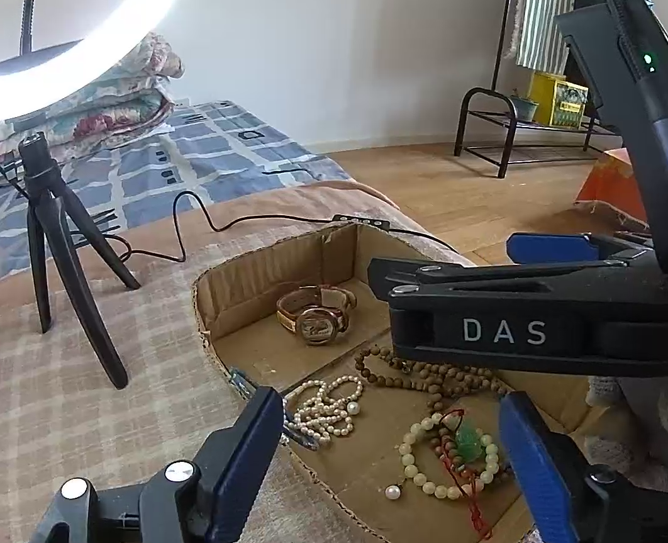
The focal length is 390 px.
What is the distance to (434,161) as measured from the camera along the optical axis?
5.726 feet

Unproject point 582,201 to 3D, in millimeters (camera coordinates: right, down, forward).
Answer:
(1004, -307, 1336)

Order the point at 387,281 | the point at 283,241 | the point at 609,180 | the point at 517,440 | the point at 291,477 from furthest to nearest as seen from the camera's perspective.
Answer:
the point at 609,180 → the point at 283,241 → the point at 291,477 → the point at 387,281 → the point at 517,440

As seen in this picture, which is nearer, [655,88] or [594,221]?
[655,88]

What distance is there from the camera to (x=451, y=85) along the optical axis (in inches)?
73.17

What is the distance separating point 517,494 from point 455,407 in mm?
76

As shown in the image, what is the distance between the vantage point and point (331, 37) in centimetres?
147.2

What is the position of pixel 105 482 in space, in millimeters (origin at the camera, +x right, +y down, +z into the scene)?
(-157, 133, 195)

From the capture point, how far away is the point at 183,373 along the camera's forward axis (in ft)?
0.920

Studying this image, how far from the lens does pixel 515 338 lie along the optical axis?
8.4cm

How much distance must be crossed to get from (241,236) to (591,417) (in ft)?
1.298

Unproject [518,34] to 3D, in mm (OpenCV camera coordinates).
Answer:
(795, -1111, 1388)

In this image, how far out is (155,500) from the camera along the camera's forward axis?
64 mm

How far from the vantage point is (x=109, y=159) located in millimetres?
804

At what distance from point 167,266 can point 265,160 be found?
1.333 feet

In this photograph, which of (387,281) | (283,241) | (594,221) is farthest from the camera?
(594,221)

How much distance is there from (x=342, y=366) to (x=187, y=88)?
1445mm

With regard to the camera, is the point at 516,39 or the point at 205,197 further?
the point at 516,39

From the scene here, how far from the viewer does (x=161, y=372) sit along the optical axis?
0.280 metres

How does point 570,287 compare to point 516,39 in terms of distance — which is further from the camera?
point 516,39

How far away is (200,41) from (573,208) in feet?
5.451

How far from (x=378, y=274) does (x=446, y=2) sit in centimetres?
202.0

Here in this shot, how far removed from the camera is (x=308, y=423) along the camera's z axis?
23.3 cm
